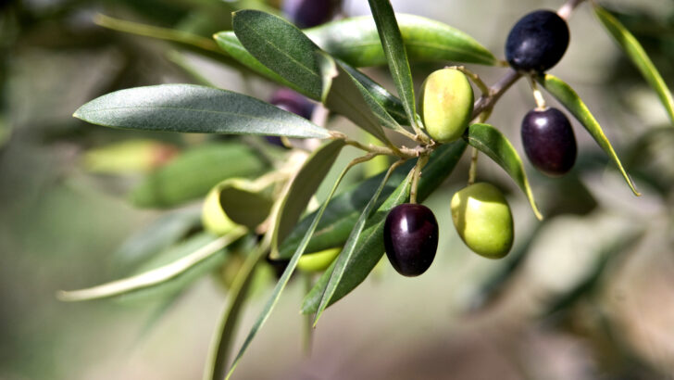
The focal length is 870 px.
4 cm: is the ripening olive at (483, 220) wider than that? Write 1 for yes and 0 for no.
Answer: 0
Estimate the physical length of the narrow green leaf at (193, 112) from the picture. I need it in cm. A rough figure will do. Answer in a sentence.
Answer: The longest side of the narrow green leaf at (193, 112) is approximately 7 cm.
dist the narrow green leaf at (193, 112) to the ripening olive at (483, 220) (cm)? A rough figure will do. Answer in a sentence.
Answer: The Euclidean distance from the narrow green leaf at (193, 112) to the ripening olive at (483, 220) measures 8 cm.
